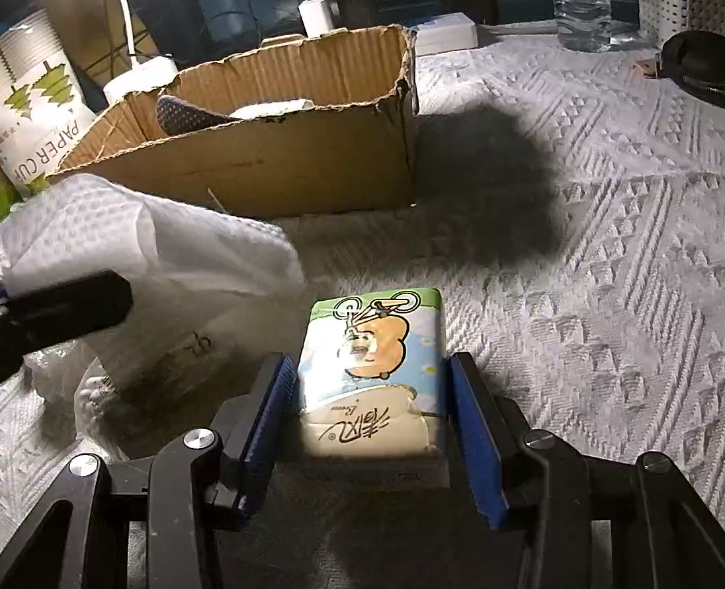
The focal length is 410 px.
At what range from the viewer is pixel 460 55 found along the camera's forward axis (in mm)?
343

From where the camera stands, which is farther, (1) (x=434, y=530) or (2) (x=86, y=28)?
(2) (x=86, y=28)

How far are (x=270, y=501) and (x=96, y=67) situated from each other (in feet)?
2.037

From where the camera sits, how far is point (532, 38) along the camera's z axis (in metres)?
0.350

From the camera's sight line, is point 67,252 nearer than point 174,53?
Yes

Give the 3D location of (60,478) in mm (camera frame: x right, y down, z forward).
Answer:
(-62, 40, 61)

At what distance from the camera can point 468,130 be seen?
247mm

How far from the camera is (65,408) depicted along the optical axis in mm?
171

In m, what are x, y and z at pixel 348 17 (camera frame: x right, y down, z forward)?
(-0.016, -0.279, 0.344)

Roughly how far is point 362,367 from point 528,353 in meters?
0.067

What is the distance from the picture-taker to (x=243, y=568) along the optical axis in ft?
0.370

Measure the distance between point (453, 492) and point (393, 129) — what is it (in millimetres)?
149

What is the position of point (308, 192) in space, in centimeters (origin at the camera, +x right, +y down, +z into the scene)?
(-2.9, -5.3, 20.9)

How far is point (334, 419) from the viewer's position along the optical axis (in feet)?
0.341

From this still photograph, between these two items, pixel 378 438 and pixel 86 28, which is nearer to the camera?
pixel 378 438

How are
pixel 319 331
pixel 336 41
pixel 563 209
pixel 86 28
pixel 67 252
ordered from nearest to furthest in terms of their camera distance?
pixel 67 252 < pixel 319 331 < pixel 563 209 < pixel 336 41 < pixel 86 28

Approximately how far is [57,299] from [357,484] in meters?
0.101

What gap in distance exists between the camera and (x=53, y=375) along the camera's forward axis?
0.152 m

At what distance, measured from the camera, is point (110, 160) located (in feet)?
0.649

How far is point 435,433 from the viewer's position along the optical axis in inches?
3.78

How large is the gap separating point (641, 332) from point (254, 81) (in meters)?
0.303

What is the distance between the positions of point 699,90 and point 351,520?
36.7 cm

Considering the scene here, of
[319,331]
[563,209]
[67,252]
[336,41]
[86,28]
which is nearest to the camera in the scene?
[67,252]
